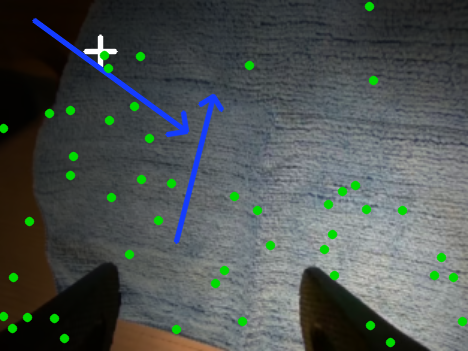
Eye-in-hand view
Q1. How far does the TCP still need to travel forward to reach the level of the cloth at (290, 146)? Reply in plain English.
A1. Estimated 3.7 inches.

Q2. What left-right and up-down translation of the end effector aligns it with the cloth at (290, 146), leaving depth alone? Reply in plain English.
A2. Translate 1.7 inches right and 0.5 inches up.

